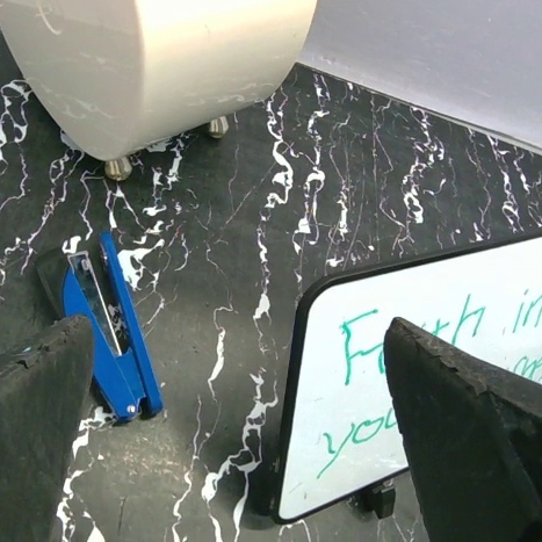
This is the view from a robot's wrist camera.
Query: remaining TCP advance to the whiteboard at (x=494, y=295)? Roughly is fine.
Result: 5 in.
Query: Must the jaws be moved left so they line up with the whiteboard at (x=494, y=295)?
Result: No.
